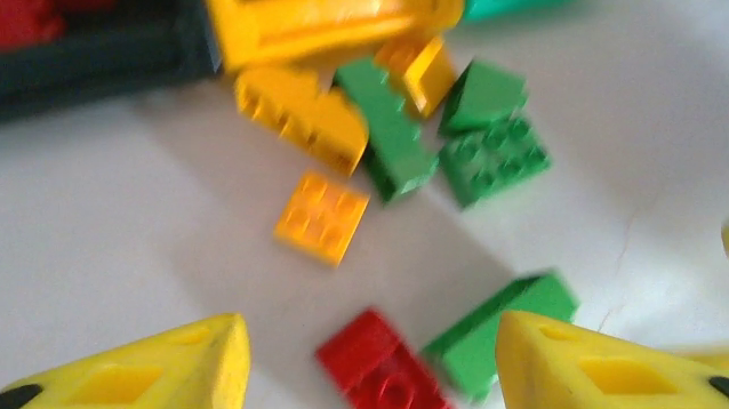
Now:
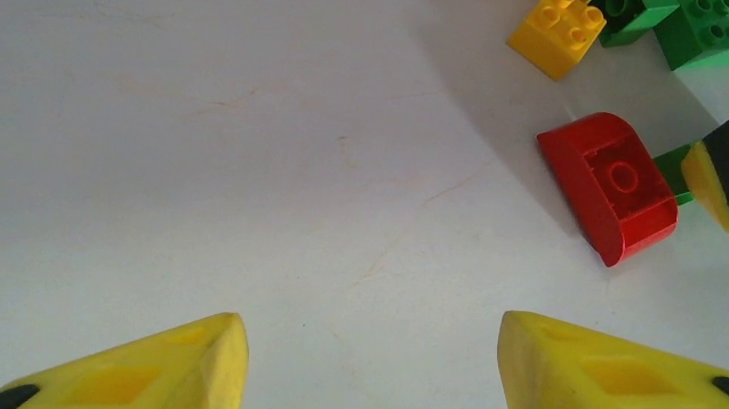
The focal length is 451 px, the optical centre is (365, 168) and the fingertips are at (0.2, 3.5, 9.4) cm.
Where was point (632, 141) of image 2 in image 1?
[400, 352]
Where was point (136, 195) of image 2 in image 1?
out of view
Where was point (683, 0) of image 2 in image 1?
[451, 146]
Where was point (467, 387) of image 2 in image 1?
out of view
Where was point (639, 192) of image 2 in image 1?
out of view
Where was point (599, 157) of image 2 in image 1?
[366, 384]
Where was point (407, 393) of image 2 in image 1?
out of view
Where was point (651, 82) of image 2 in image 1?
[440, 235]
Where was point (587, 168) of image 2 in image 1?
[354, 402]
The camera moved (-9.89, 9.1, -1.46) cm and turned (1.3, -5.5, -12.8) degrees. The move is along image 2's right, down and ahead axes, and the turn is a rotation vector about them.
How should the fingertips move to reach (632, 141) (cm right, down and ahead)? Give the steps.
Match in image 1: (400, 352)
Lens distortion: small
Without the rotation = (400, 352) rotated by (-1.3, 5.5, 12.8) degrees = (400, 374)
Parallax in y = 374 - 141 = 233 px
Pixels from centre = 374 - 168 = 206 px
Depth = (focal length * move down - pixels from centre * move ahead) / parallax = (451 * 9.1 - 206 * (-1.46)) / 233 = (4104.1 - (-300.76)) / 233 = 4404.86 / 233 = 18.9 cm
Right of the camera = (x - centre x) * depth / focal length = (632 - 365) * 18.9 / 451 = 11.2 cm
Down from the camera = (y - centre y) * depth / focal length = (141 - 168) * 18.9 / 451 = -1.1 cm
From the fingertips = (right, down, depth) - fingertips = (11.2, -1.1, 18.9) - (0.2, 3.5, 9.4) = (11.0, -4.6, 9.5) cm
Between the fingers? no
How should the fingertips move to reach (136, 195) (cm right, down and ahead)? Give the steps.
Match in image 1: out of view, so can't triangulate
Depth by eye ≈ 16.9 cm
Right of the camera = (x - centre x) * depth / focal length = (136 - 365) * 16.9 / 451 = -8.6 cm
Down from the camera = (y - centre y) * depth / focal length = (195 - 168) * 16.9 / 451 = 1.0 cm
From the fingertips = (right, down, depth) - fingertips = (-8.6, 1.0, 16.9) - (0.2, 3.5, 9.4) = (-8.8, -2.5, 7.5) cm
Between the fingers? no
